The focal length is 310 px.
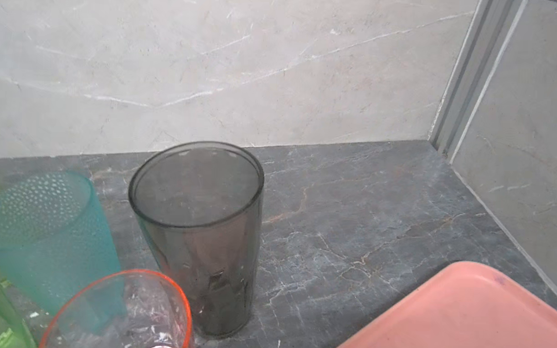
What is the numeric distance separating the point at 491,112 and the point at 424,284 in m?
0.293

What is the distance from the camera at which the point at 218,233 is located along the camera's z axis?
16.2 centimetres

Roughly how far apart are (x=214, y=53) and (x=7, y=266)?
0.339 metres

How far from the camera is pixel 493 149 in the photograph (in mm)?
458

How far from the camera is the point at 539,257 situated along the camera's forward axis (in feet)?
1.255

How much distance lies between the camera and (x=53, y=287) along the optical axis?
19.6cm

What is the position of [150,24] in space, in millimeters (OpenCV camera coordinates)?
(-168, -178, 404)

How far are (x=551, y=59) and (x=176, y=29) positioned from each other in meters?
0.438

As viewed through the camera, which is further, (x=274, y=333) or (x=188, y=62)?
(x=188, y=62)

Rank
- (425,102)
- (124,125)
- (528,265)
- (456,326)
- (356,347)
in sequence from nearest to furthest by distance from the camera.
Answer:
(356,347) → (456,326) → (528,265) → (124,125) → (425,102)

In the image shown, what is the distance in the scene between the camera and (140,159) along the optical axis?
0.454m

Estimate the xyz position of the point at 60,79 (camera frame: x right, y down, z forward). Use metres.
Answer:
(-0.309, -0.125, 0.422)

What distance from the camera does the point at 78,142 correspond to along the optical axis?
474 millimetres

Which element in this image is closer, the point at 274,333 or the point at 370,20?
the point at 274,333

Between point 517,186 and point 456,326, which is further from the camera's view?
point 517,186

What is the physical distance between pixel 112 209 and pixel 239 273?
250 mm

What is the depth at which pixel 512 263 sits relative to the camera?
0.325 metres

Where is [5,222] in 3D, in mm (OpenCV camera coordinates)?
(-199, 33, 203)

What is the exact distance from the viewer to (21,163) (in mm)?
439

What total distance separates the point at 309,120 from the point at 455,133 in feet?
0.747

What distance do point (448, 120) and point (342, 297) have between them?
13.84 inches

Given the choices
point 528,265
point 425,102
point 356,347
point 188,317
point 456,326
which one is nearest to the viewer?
point 188,317

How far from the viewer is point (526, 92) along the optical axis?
0.412m
